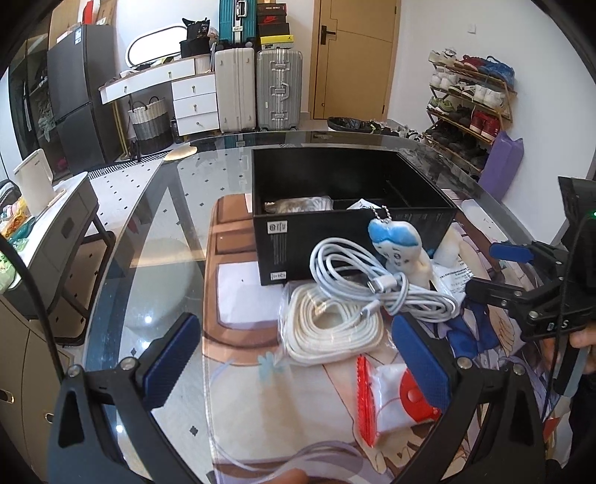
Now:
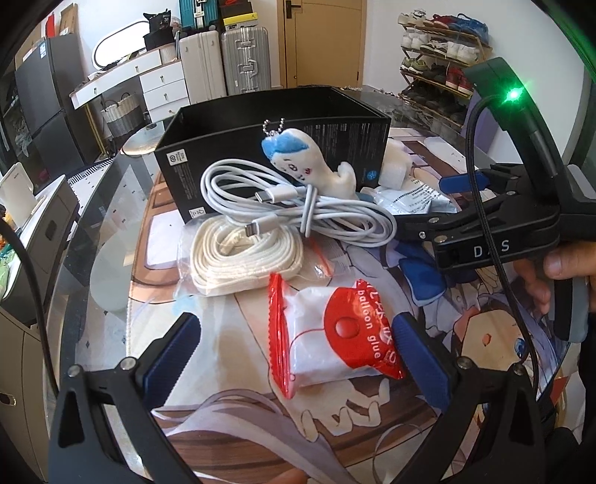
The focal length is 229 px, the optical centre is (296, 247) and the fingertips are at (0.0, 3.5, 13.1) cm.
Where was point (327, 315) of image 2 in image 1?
[401, 387]
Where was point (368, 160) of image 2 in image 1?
[430, 241]
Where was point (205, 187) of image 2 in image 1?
[316, 265]
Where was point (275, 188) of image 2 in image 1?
[382, 278]
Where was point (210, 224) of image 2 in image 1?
[304, 295]
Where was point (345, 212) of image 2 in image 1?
[428, 300]
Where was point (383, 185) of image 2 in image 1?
[435, 260]
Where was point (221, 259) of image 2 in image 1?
[318, 331]
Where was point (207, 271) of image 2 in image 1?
[306, 343]
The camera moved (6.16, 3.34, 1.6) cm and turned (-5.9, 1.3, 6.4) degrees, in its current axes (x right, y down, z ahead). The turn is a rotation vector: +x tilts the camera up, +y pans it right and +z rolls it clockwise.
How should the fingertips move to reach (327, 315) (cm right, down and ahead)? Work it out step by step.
Same point in image 1: (401, 387)
Lens distortion: too large to triangulate
Depth: about 10.6 cm
Right of the camera: about 1.5 cm
Down from the camera: about 3.3 cm
From the fingertips = (right, down, depth) - fingertips = (1.5, 3.3, 10.6) - (0.0, 3.5, 13.1) = (1.5, -0.2, -2.5) cm
Between the fingers? yes
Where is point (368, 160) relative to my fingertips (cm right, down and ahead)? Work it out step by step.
Same point in image 1: (430, 241)
Lens distortion: too large to triangulate
Depth: about 17.6 cm
Right of the camera: about 6.0 cm
Down from the camera: about -7.3 cm
From the fingertips = (right, down, depth) - fingertips = (6.0, -7.3, 17.6) - (0.0, 3.5, 13.1) = (6.0, -10.8, 4.5) cm
Between the fingers? no
